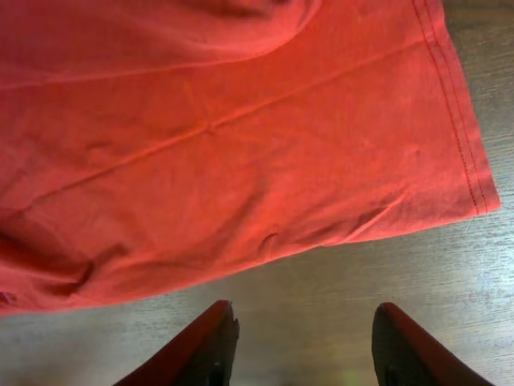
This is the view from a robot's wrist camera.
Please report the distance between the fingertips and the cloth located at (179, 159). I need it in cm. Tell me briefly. Close to 19.9 cm.
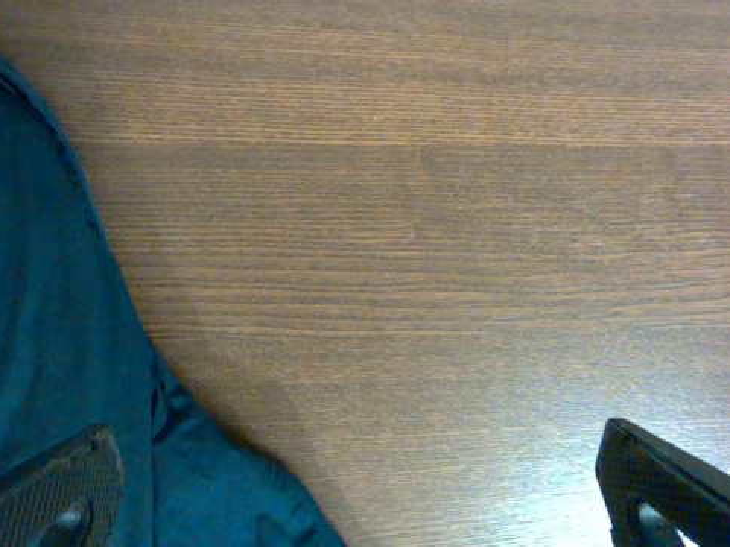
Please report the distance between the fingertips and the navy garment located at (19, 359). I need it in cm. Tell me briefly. Close to 20.6 cm.
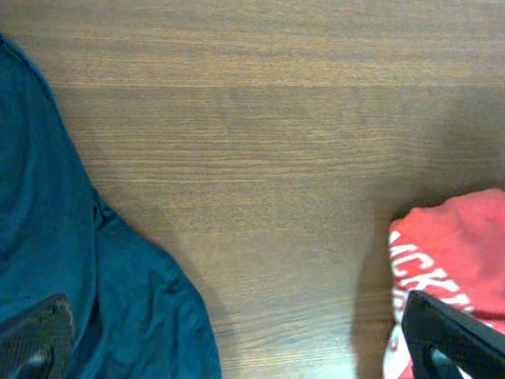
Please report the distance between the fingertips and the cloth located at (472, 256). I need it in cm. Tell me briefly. Close to 32.8 cm.
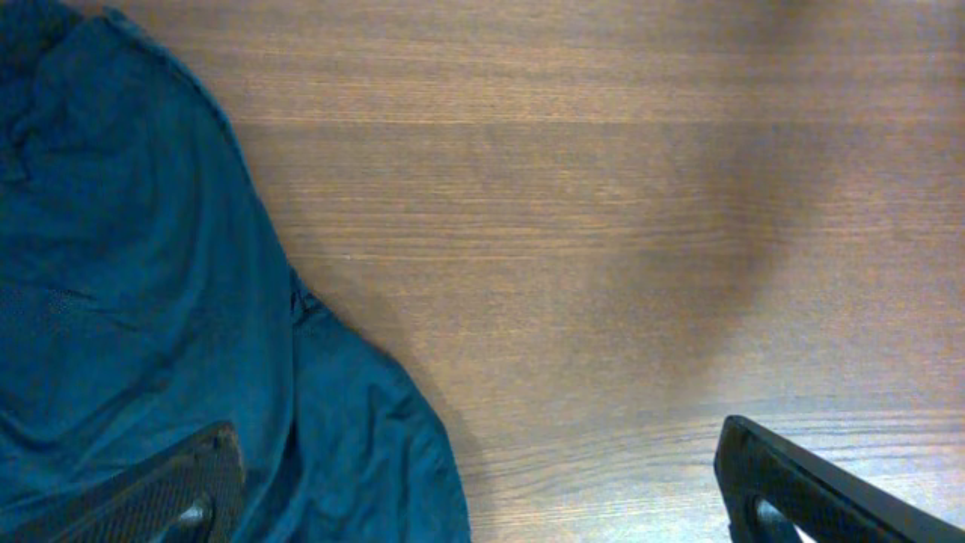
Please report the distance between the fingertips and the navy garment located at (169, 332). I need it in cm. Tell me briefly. Close to 29.1 cm.
